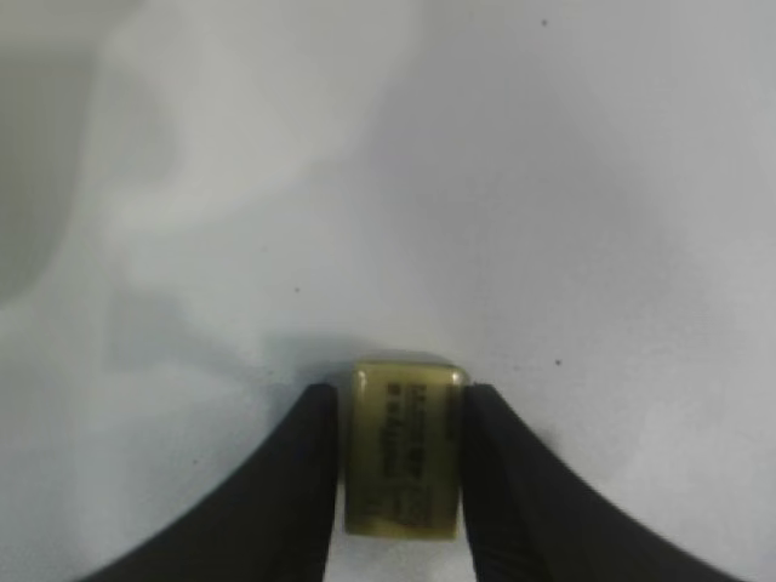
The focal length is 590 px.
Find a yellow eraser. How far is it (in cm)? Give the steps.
Location: (405, 424)
Edges: (398, 538), (411, 362)
Span in pixels = √((411 - 398)² + (538 - 362)²) = 176 px
True span ≈ 3.2 cm
Depth = focal length · true span / span in pixels = 590 · 3.2 / 176 = 10.7 cm
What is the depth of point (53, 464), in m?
0.124
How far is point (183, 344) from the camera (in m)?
0.125
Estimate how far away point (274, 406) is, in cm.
12.5
